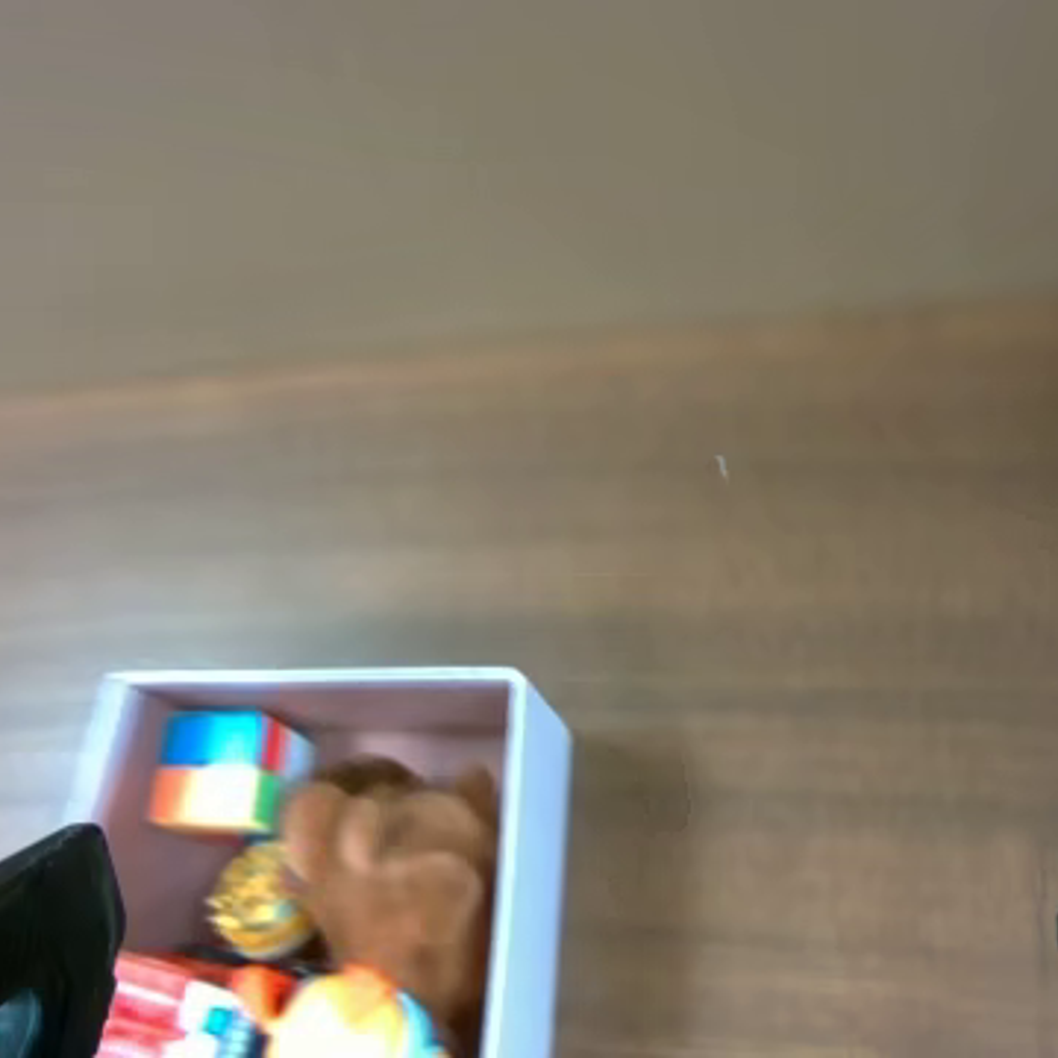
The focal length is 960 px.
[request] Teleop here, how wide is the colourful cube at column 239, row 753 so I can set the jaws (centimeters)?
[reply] For the colourful cube at column 239, row 753, the width is 6.7 centimeters.
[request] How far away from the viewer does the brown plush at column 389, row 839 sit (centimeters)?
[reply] The range from the camera to the brown plush at column 389, row 839 is 36.7 centimeters.
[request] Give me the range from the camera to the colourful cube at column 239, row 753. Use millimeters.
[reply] The colourful cube at column 239, row 753 sits 433 millimeters from the camera.
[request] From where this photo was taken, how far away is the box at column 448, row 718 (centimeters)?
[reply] The distance from the camera to the box at column 448, row 718 is 44.1 centimeters.
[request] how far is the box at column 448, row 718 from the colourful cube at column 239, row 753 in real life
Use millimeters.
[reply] Straight-line distance, the colourful cube at column 239, row 753 to the box at column 448, row 718: 96 millimeters.
